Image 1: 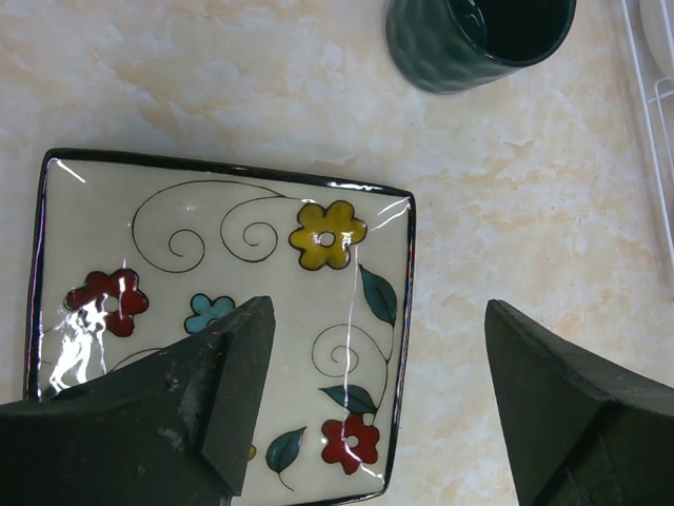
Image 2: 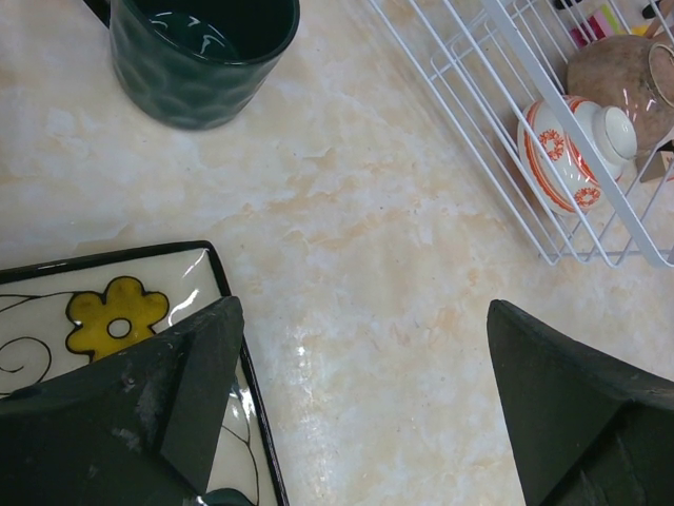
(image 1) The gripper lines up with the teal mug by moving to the right.
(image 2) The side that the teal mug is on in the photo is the left.
